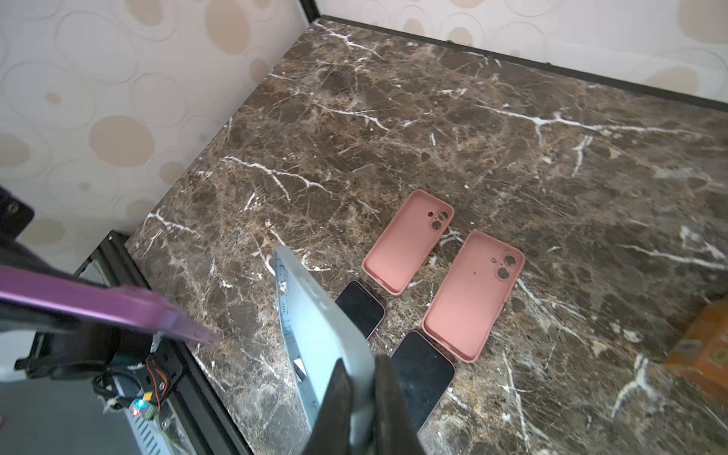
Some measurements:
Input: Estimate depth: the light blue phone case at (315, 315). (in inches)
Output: Roughly 4.5 in.
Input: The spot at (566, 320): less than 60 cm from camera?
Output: yep
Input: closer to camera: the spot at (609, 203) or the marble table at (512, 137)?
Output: The spot at (609, 203) sits closer.
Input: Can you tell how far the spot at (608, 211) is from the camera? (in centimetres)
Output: Approximately 32.7 cm.
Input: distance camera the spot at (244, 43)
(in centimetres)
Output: About 63.4 cm.
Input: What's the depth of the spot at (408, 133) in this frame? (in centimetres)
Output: Roughly 45.9 cm.
